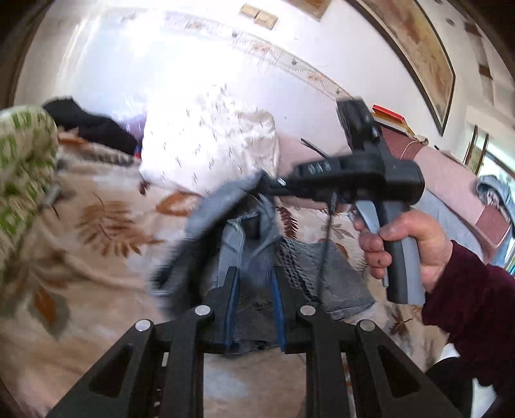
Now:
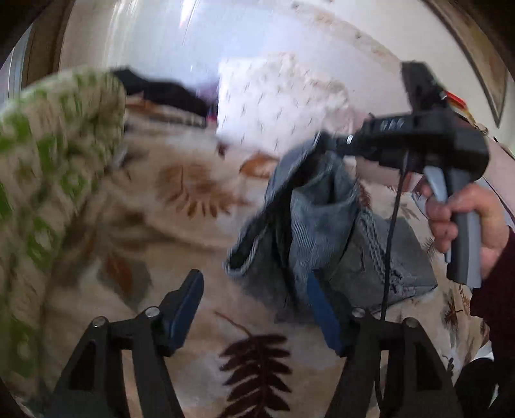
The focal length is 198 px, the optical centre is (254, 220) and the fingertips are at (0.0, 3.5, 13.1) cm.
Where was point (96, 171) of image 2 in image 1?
[30, 209]
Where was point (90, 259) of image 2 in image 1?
[23, 293]
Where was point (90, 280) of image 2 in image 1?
[23, 312]
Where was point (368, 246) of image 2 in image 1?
[286, 275]
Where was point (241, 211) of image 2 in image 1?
[151, 249]
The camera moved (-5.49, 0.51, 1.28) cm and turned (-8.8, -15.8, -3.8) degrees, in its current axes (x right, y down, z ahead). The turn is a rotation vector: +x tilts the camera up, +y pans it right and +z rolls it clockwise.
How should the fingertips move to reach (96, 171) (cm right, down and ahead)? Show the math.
Same point in image 1: (30, 209)
Lens distortion: too large to triangulate
Depth by eye ≈ 20.0 cm
Right of the camera ≈ -21.6 cm
Down from the camera ≈ -6.7 cm
Offset = (right, down, depth) - fingertips = (-21.6, -6.7, 20.0) - (0.0, 3.5, 13.1) = (-21.6, -10.2, 6.9) cm
Is that point where the fingertips would close? no
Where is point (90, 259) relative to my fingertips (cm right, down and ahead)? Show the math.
Same point in image 1: (23, 293)
Lens distortion: too large to triangulate
Depth by eye ≈ 13.3 cm
Right of the camera ≈ -15.0 cm
Down from the camera ≈ 3.6 cm
Offset = (right, down, depth) - fingertips = (-15.0, 3.6, 13.3) - (0.0, 3.5, 13.1) = (-15.0, 0.1, 0.2) cm
Is that point where the fingertips would close? no
